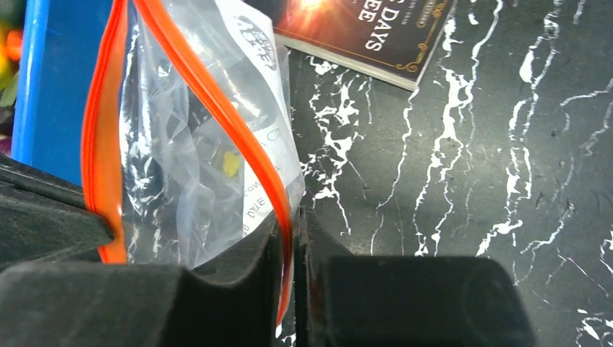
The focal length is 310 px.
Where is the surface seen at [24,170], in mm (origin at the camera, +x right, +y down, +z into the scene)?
(-105, -2, 115)

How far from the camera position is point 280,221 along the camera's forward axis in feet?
0.407

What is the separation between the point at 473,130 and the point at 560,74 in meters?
0.079

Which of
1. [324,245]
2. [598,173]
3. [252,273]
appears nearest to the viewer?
[252,273]

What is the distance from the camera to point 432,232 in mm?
287

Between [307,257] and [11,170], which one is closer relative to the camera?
[307,257]

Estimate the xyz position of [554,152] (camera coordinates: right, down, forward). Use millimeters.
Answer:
(208, -21, 260)

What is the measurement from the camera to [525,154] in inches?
10.48

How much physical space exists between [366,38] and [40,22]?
283 millimetres

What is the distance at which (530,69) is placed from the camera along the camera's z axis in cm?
26.5

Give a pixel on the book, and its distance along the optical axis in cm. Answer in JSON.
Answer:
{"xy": [362, 30], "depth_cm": 29.2}

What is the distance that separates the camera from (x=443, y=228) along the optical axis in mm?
285

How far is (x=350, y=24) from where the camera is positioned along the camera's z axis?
29.6cm

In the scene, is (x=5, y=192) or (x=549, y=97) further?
(x=549, y=97)

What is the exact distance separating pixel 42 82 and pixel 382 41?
307mm

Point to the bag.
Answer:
(191,152)

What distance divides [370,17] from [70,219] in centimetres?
28.3

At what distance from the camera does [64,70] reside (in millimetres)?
298

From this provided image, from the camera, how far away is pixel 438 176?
286 mm
